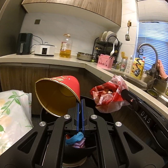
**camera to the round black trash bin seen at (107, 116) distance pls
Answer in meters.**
The depth is 0.253 meters.

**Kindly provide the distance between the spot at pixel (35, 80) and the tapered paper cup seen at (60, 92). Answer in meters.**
Close to 0.646 meters.

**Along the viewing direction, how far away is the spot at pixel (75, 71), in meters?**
0.776 meters from the camera.

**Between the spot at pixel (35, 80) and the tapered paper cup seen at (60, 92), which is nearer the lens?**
It's the tapered paper cup seen at (60, 92).

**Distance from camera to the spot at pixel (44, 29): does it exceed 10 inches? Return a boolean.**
True

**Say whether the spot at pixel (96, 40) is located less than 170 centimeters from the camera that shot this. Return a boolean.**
True

